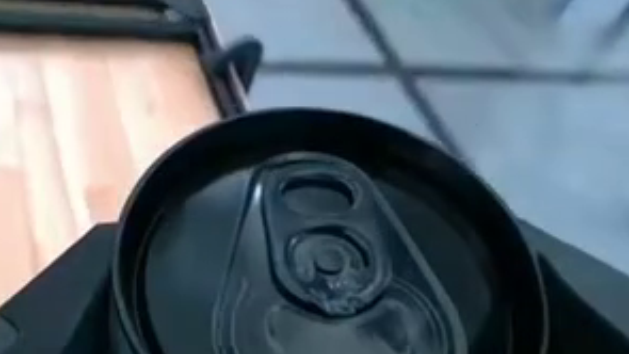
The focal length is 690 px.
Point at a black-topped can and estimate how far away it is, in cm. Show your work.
Location: (333, 323)
Opposite edges: (116, 322), (547, 318)
Size in the image = √((547 − 116)² + (322 − 318)²) = 431 px
Physical size ≈ 5.4 cm
Distance = focal length × physical size / size in the image = 690 × 5.4 / 431 = 8.6 cm
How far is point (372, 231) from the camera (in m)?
0.093
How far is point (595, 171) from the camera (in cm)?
247.4
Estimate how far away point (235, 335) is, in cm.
8.3
